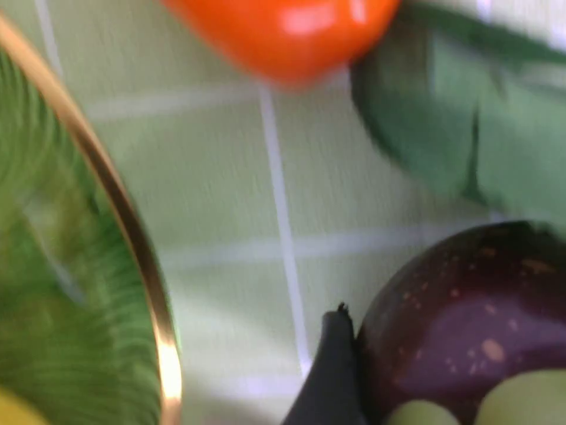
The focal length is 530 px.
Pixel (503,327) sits 7.3 cm from the camera.
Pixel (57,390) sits 14.5 cm from the camera.
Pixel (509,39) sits 11.3 cm from the camera.
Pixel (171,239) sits 13.6 cm from the camera.
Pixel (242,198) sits 13.0 cm from the camera.
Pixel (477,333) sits 7.4 cm from the camera.
